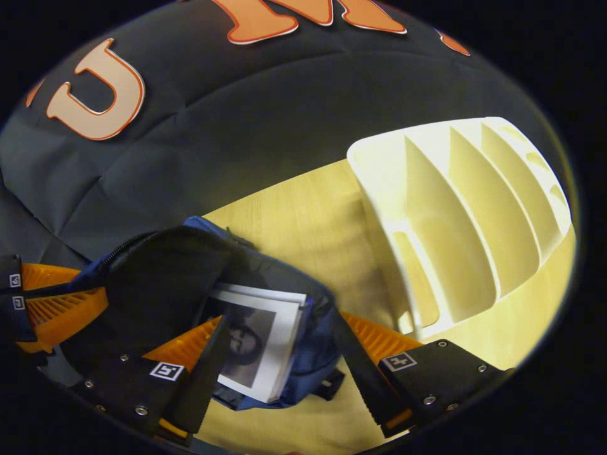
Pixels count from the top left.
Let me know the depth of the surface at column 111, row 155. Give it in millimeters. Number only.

268

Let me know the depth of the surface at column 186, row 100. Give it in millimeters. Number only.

248

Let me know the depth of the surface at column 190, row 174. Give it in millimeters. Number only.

405

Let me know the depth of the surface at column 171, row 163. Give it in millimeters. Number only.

359

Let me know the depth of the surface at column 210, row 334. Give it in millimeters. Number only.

105

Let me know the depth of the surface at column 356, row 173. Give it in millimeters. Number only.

203

